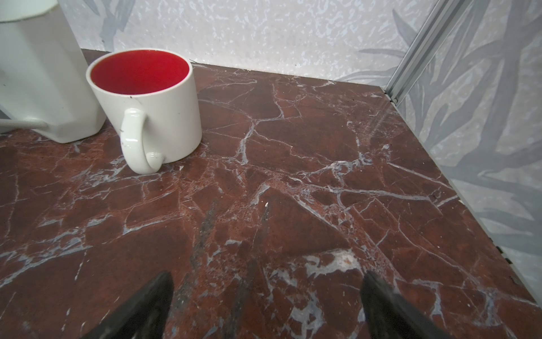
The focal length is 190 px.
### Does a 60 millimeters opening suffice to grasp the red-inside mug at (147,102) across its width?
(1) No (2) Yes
1

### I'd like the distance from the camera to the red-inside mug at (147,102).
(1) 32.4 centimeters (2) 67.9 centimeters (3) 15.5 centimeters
3

